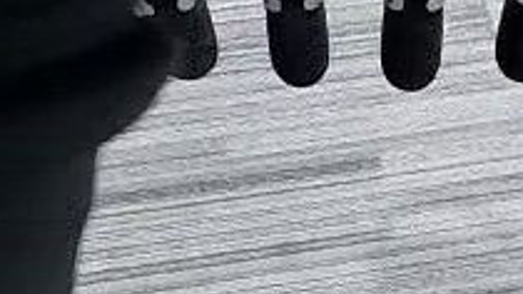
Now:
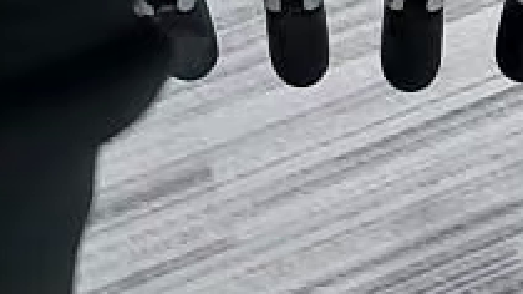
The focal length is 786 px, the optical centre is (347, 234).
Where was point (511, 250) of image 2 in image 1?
out of view
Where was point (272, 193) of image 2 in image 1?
[437, 196]
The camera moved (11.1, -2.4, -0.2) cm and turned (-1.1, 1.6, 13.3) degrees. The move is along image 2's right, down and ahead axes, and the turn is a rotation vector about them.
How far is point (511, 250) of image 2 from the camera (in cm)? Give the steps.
In image 1: out of view, so can't triangulate
Depth ≈ 64.7 cm
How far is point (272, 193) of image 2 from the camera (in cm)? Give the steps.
In image 1: (437, 196)
Lens distortion: small
Corrected for the turn = (437, 196) rotated by (1.1, -1.6, -13.3) degrees = (402, 164)
Shift in x = 402 - 272 = 130 px
Pixels from centre = 402 - 347 = 55 px
Depth = (focal length * move right - pixels from centre * move ahead) / shift = (786 * 11.1 - 55 * (-0.2)) / 130 = (8724.6 - (-11)) / 130 = 8735.6 / 130 = 67.2 cm
